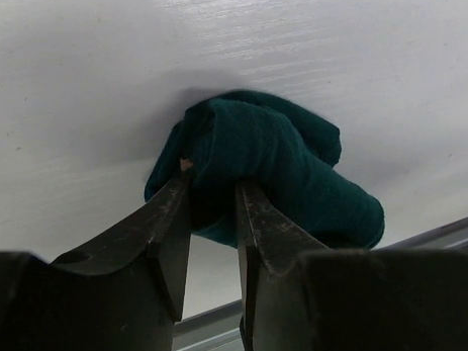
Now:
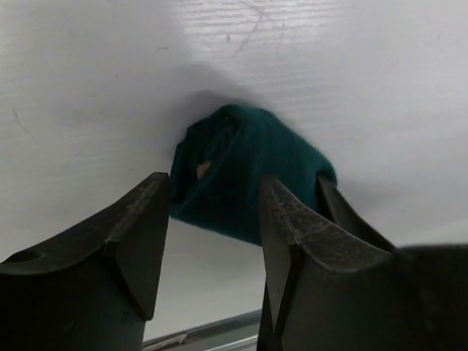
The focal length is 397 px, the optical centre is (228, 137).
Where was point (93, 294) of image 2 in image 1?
on the gripper
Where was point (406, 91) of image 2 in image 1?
[402, 9]
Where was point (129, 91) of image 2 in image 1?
out of view
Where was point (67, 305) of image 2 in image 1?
on the gripper
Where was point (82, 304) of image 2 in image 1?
on the gripper
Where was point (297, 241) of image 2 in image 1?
on the gripper
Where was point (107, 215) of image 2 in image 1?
on the gripper
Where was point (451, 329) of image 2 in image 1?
on the gripper
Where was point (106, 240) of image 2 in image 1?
on the gripper
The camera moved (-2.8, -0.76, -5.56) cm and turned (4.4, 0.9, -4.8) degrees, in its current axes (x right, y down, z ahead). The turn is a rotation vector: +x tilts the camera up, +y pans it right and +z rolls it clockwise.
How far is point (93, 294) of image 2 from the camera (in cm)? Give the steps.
In image 1: it moves with the camera, so can't triangulate
Estimated depth ≈ 6.6 cm
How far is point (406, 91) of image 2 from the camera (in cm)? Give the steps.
In image 1: (402, 9)
Lens distortion: small
Without the rotation = (402, 9) rotated by (-4.4, -0.9, 4.8) degrees = (400, 57)
Shift in y = 57 − 91 = -34 px
Pixels from centre = 57 − 137 = -80 px
Depth = (focal length × move down − pixels from centre × move ahead) ÷ shift = (397 × (-0.76) − (-80) × (-5.56)) ÷ (-34) = (-301.72 − 444.8) ÷ (-34) = -746.52 ÷ (-34) = 22.0 cm
